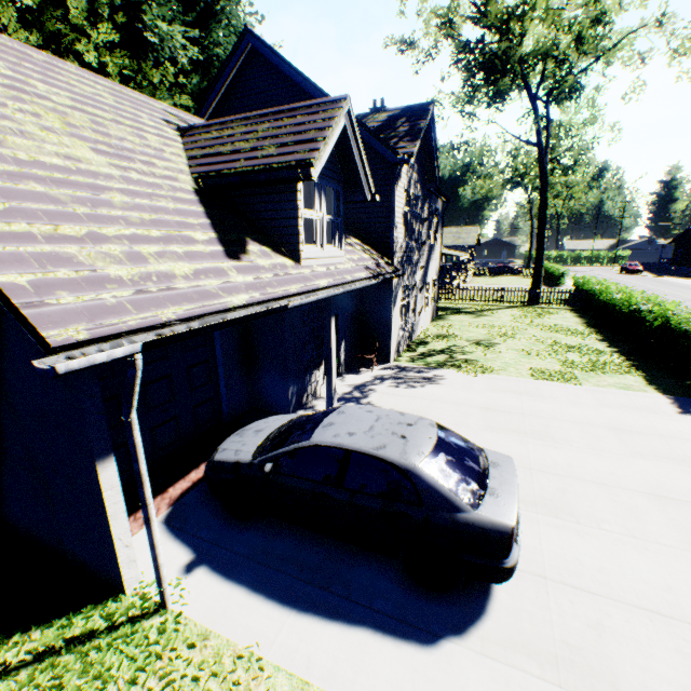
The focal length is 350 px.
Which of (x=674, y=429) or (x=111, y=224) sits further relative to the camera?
(x=674, y=429)

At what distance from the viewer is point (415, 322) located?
16.2 metres

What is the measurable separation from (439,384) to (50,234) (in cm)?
978

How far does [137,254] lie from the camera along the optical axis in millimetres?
4082

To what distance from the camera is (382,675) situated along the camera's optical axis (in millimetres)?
3488

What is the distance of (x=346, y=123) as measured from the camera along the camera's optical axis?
22.5ft

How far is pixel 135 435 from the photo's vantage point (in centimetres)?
354

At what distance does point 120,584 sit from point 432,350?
1250 centimetres

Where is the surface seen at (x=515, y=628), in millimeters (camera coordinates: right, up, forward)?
(1919, -3198, 3898)

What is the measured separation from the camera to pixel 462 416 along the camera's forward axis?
8.84 metres

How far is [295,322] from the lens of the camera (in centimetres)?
881

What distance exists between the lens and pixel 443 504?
4141 mm

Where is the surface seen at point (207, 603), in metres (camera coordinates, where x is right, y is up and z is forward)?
(-1.68, -3.15, 4.22)

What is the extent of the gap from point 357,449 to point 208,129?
25.6 feet

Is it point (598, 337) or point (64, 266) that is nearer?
point (64, 266)

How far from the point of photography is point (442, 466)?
4.45 metres

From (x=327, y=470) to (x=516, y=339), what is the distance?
14261mm

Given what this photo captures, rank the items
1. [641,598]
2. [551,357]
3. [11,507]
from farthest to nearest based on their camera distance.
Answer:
[551,357], [11,507], [641,598]

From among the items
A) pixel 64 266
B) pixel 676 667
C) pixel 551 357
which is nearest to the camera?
pixel 64 266

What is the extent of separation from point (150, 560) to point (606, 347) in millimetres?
17367

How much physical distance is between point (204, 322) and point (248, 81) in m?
12.5

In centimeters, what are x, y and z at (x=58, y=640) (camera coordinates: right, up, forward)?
(-319, -329, 384)

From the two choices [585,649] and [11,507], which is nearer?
[585,649]
